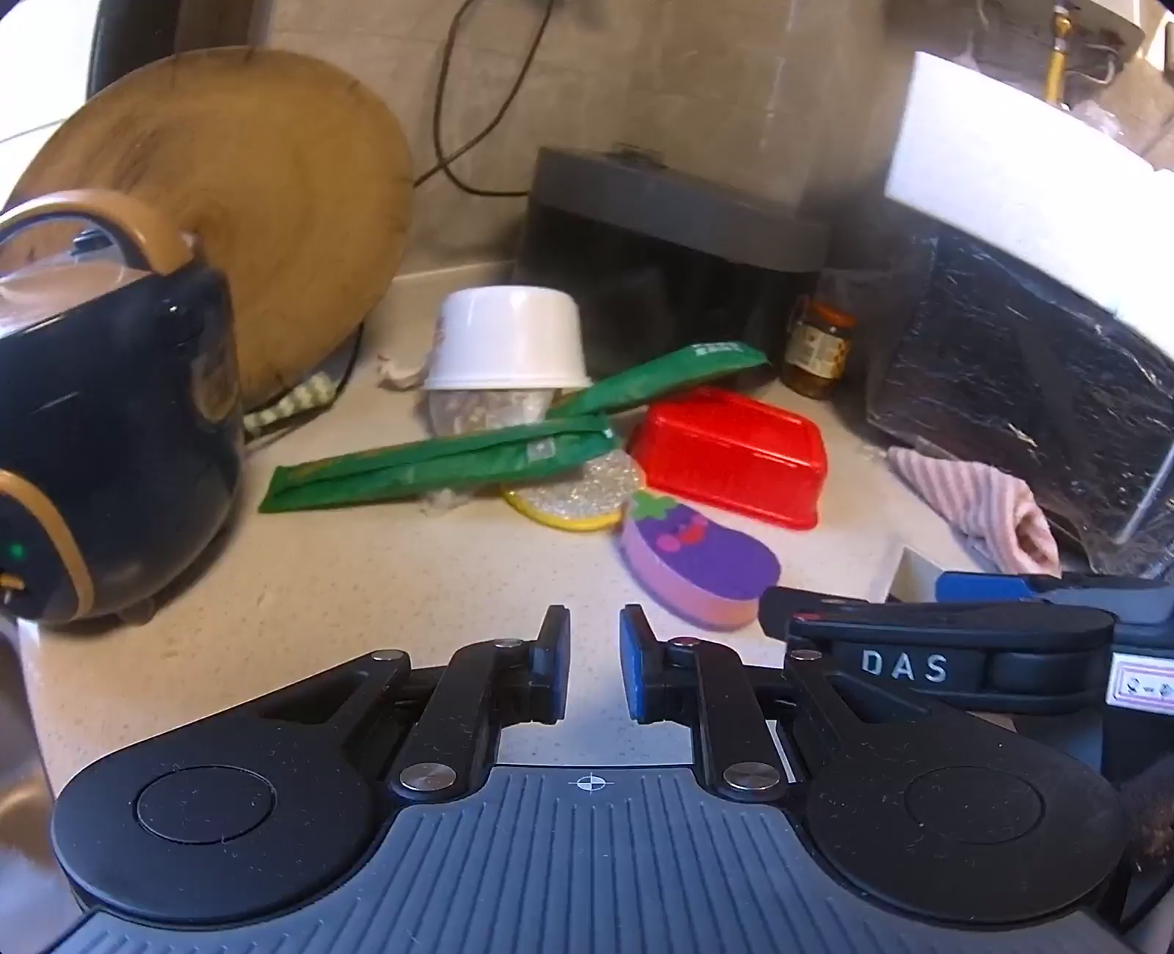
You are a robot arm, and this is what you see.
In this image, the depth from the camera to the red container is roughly 41.5 cm.
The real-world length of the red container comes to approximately 15.3 cm.
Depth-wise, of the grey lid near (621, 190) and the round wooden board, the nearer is the round wooden board.
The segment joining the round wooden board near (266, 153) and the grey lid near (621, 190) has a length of 33.5 cm.
